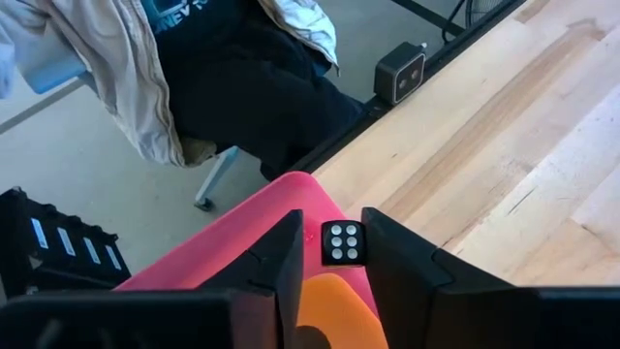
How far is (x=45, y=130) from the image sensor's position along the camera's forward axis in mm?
1594

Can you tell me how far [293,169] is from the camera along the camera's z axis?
0.328 metres

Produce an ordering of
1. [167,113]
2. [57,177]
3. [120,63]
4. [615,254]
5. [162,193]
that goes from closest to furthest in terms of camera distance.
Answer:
[615,254] < [120,63] < [167,113] < [162,193] < [57,177]

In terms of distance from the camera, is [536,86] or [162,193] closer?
[536,86]

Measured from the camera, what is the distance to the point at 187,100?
2.245 ft

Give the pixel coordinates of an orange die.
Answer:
[329, 310]

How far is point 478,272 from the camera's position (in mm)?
65

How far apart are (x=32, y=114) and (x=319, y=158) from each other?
2015 millimetres

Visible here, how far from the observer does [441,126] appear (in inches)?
12.91

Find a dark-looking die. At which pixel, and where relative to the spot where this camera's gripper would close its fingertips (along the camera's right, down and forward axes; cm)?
[344,242], offset (0.1, 0.3, -1.1)

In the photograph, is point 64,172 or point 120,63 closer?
point 120,63

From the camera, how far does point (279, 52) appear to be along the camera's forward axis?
703 millimetres

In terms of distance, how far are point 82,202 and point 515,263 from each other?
1.598 meters

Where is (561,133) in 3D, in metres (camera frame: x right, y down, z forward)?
(0.248, -0.039, 0.306)

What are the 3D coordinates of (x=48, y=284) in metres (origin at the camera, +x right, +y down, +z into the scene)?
(-0.279, 0.120, 0.335)

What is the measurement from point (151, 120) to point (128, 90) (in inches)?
3.03

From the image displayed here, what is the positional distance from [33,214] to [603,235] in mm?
584

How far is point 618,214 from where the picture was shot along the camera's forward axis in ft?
0.866

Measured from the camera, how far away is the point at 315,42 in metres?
0.797
